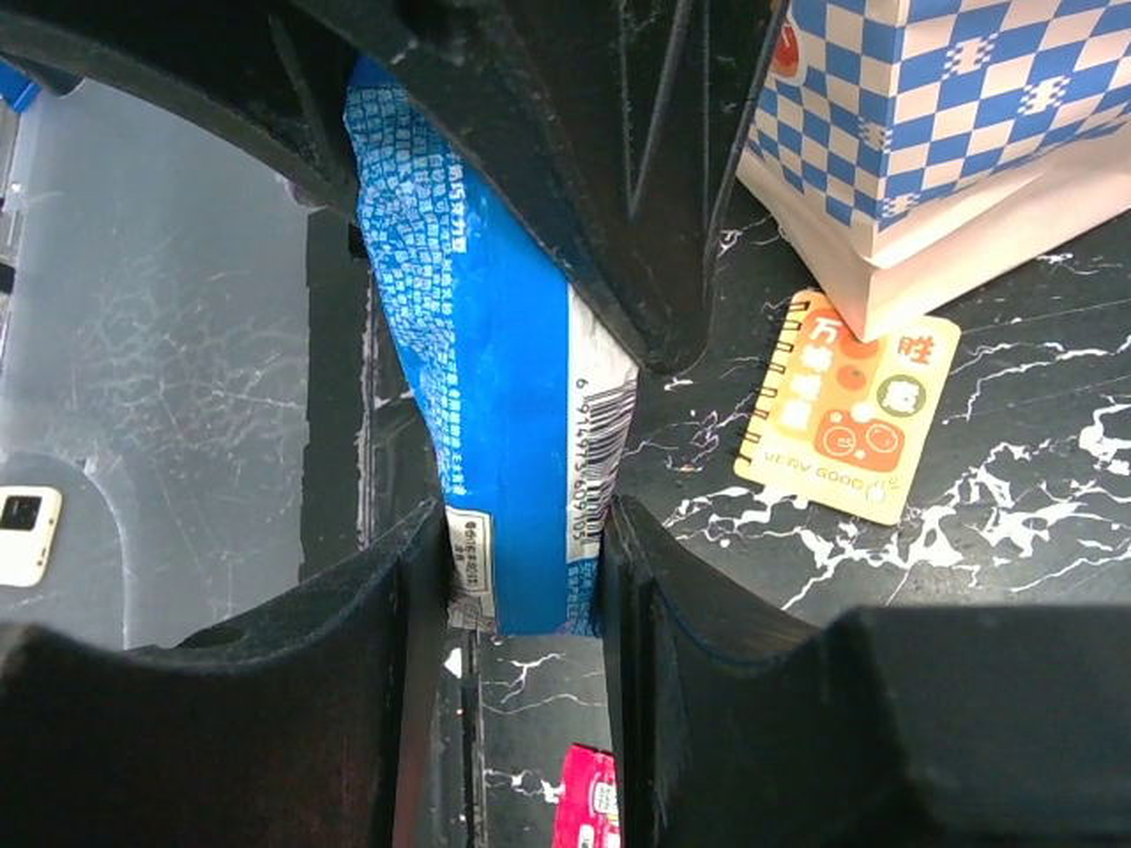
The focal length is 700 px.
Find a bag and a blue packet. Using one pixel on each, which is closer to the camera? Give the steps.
Bag: pixel (937, 142), depth ≈ 21.2 cm
Blue packet: pixel (523, 387), depth ≈ 11.3 cm
Compare the depths: 11.3 < 21.2
Closer to the camera: blue packet
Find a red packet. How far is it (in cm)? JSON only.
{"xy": [587, 822], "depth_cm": 34.2}
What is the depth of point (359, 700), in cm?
7.3
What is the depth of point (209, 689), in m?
0.04
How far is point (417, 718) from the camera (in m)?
0.11
